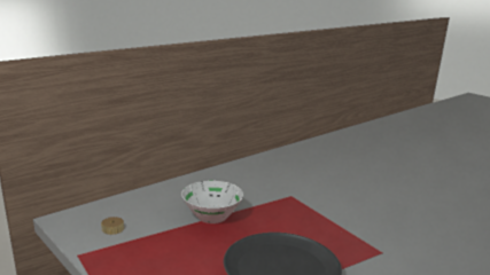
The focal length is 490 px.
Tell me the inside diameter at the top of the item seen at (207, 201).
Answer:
11 centimeters
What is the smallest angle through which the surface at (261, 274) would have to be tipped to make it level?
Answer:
0°
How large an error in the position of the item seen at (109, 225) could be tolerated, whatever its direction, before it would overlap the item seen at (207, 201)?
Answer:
11 centimeters
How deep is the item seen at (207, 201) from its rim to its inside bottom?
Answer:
4 centimeters
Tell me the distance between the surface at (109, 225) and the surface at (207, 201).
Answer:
19 centimeters
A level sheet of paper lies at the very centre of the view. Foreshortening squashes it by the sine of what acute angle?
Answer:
20°
